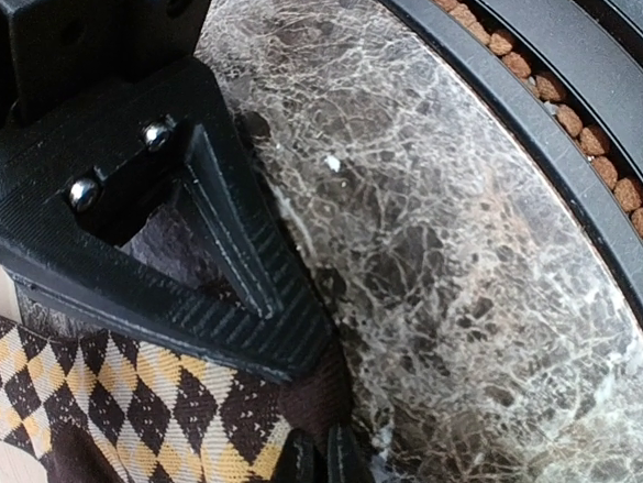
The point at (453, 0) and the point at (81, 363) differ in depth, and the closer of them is the point at (453, 0).
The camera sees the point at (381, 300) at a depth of 9.5 cm.
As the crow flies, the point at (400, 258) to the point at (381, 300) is 1.2 cm.
